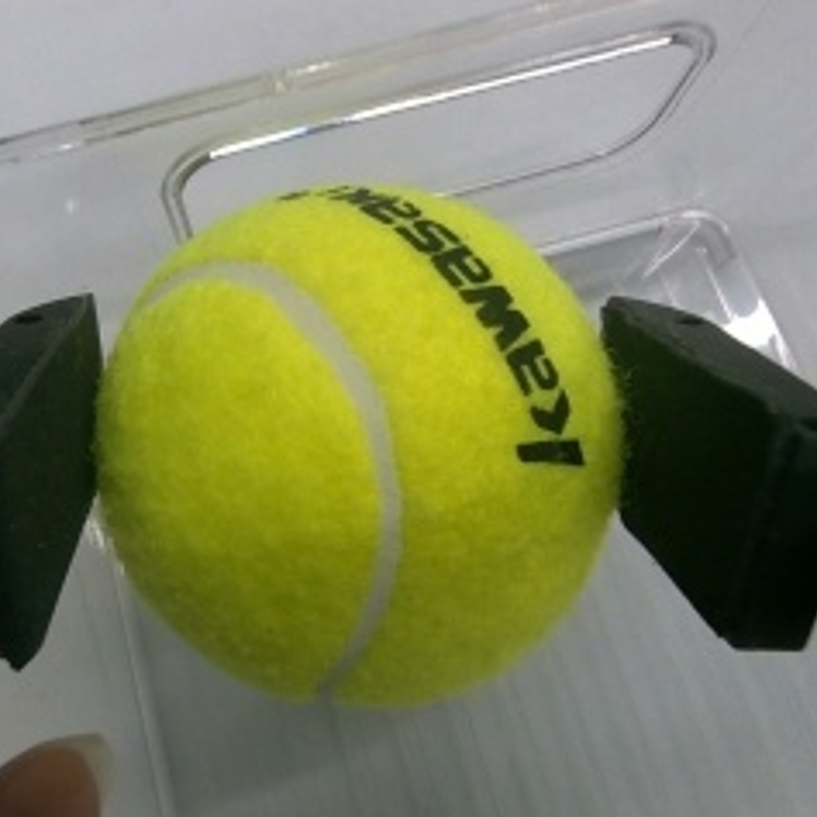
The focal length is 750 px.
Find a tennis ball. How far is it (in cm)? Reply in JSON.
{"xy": [356, 442], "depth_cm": 6.3}
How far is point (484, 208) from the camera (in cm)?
17.1
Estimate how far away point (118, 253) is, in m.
0.169
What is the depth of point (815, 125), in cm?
17.3
